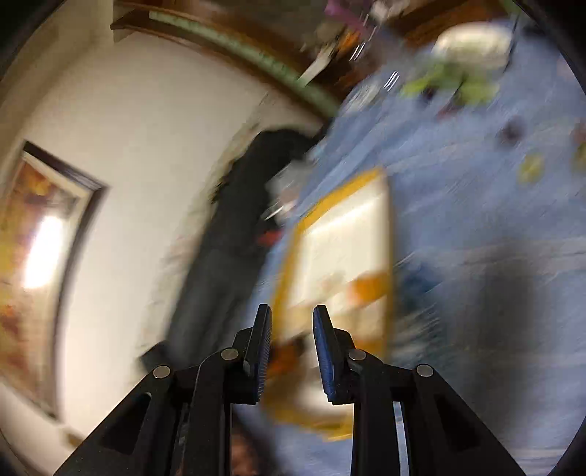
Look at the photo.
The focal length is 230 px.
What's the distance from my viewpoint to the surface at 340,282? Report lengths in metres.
0.281m
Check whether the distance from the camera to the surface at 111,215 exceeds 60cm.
yes
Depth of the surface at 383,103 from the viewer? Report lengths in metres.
0.383m
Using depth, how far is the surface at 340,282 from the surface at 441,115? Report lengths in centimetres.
28.3cm
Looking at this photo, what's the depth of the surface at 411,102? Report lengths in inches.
11.8in
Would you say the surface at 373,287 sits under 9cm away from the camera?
no
